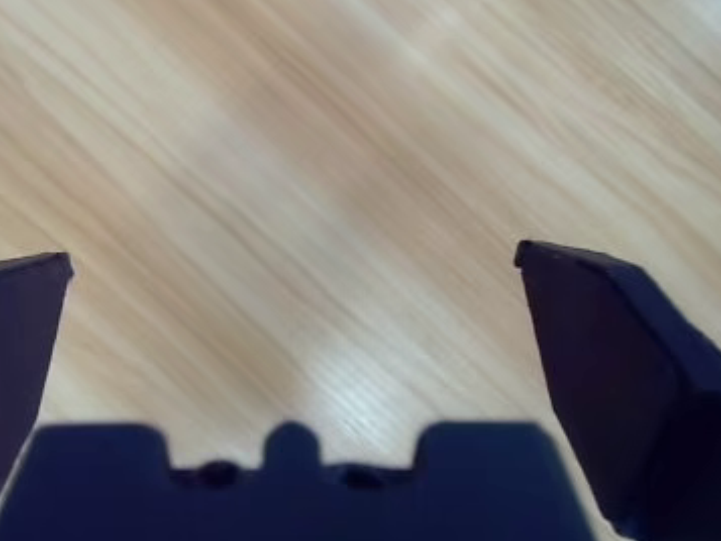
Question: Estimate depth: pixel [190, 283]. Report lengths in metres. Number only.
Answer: 0.303

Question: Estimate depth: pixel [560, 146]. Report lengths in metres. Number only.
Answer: 0.327

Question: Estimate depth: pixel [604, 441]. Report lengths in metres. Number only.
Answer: 0.095

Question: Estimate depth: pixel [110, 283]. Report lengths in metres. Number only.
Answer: 0.298

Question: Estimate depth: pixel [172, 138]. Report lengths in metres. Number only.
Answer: 0.306

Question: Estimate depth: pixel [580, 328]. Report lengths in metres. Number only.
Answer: 0.104

